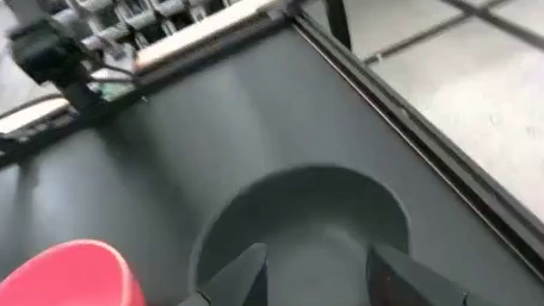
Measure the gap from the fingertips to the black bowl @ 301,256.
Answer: I'd put it at 0.206 metres.
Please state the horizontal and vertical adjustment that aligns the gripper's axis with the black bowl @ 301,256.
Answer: It's 0.006 metres to the right and 0.103 metres down.
